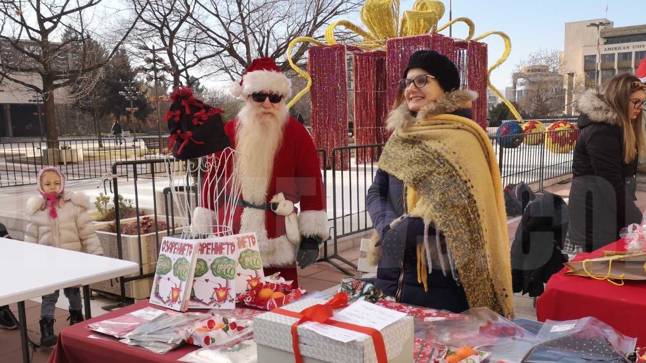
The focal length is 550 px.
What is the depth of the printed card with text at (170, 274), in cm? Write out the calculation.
Endpoints: (180, 238), (167, 308)
Real size ≈ 28.0 cm
Apparent size = √((180 - 167)² + (308 - 238)²) = 71 px
Depth = focal length · real size / apparent size = 550 · 28.0 / 71 = 216.9 cm
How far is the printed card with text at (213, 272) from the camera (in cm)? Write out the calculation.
Endpoints: (215, 237), (212, 308)
Real size ≈ 27.6 cm
Apparent size = √((215 - 212)² + (308 - 237)²) = 71 px
Depth = focal length · real size / apparent size = 550 · 27.6 / 71 = 213.8 cm
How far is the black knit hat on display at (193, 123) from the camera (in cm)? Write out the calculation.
Endpoints: (184, 85), (201, 157)
Real size ≈ 33.1 cm
Apparent size = √((201 - 184)² + (157 - 85)²) = 74 px
Depth = focal length · real size / apparent size = 550 · 33.1 / 74 = 246.0 cm
